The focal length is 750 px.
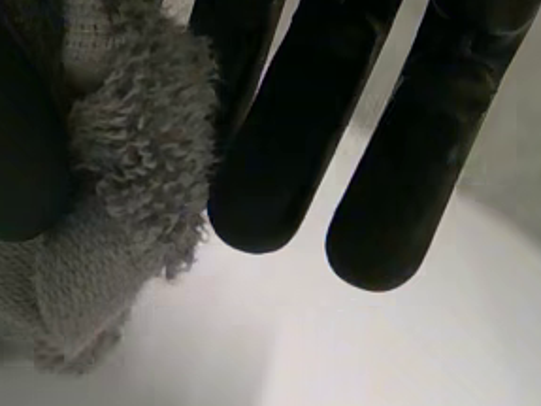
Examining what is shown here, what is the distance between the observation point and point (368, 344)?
0.991 ft

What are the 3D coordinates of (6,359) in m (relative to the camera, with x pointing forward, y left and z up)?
(0.174, 0.065, -0.038)

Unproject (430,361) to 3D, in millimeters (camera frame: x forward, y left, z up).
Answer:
(329, -68, -68)

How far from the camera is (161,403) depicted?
19.9cm

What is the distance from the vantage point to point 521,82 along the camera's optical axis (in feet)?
2.07

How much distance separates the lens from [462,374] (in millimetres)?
339

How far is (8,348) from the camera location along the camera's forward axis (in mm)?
177

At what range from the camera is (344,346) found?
28.9 cm

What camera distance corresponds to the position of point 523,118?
0.64 m

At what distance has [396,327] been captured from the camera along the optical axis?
13.14 inches

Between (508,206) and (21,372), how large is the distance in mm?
553

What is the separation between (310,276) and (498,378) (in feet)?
0.38

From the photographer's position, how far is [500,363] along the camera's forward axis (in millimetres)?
385

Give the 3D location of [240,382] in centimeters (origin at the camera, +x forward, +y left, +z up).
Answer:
(22.8, 0.9, -5.5)
